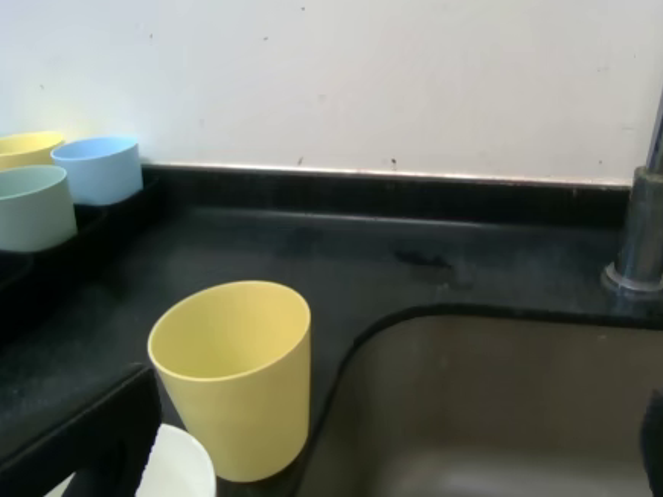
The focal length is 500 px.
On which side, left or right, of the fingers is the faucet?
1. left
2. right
2
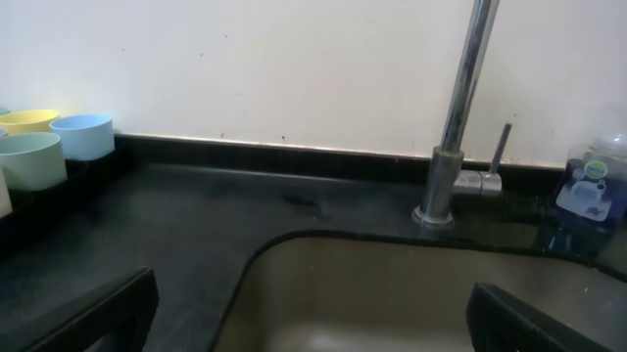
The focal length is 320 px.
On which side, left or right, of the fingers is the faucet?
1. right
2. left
1
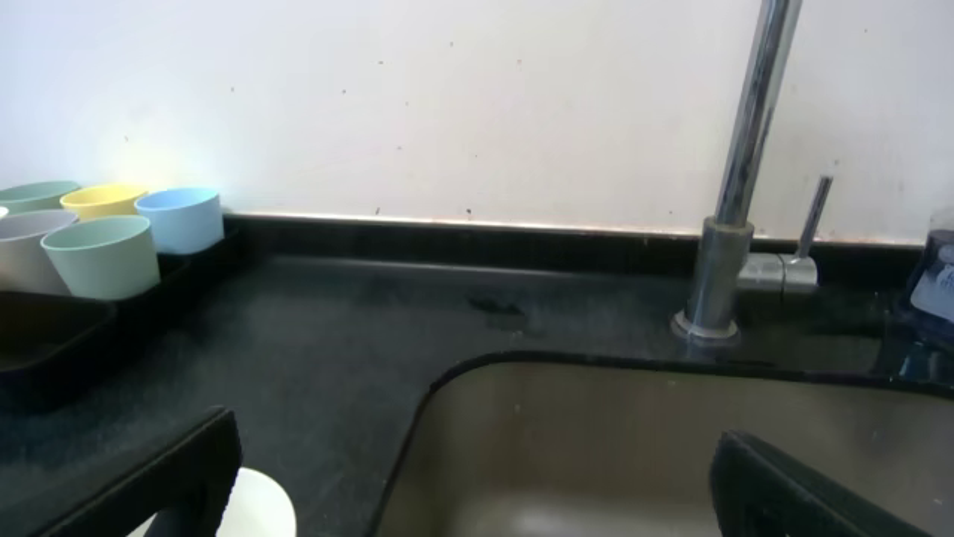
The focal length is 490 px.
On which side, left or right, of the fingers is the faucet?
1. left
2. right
2
